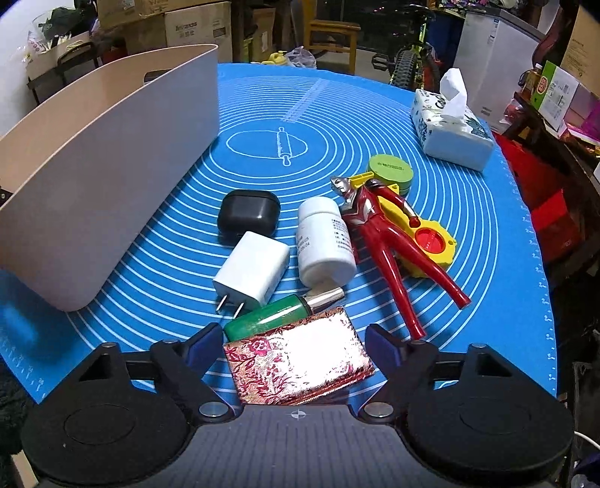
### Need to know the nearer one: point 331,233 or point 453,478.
Point 453,478.

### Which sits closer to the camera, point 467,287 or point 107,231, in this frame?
Point 107,231.

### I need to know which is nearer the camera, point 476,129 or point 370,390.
Point 370,390.

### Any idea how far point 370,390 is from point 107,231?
21.1 centimetres.

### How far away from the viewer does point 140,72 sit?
26.4 centimetres.

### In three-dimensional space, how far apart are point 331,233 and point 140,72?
34.4 centimetres.

